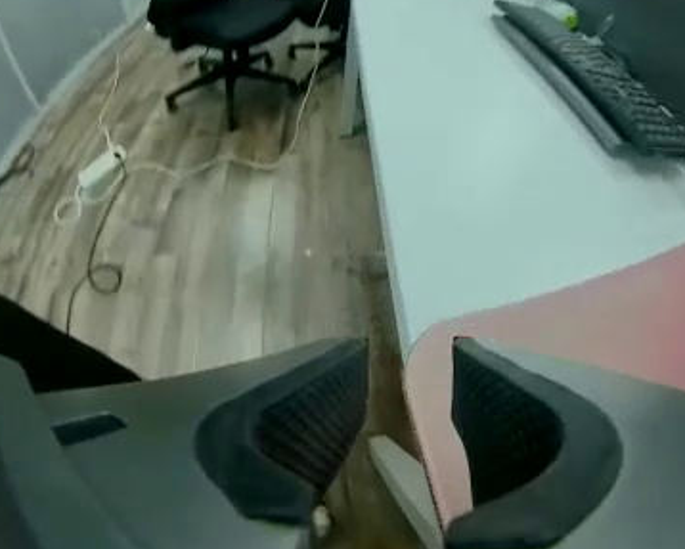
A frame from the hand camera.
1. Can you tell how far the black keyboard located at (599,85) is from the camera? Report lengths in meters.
0.207 m
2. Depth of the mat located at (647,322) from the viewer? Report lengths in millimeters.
139 mm
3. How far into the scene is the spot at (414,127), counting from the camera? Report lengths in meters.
0.207 m
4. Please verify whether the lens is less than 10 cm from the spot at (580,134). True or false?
false
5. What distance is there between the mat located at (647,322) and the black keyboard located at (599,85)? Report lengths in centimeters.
29.3 cm
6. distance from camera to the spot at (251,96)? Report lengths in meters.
1.316 m
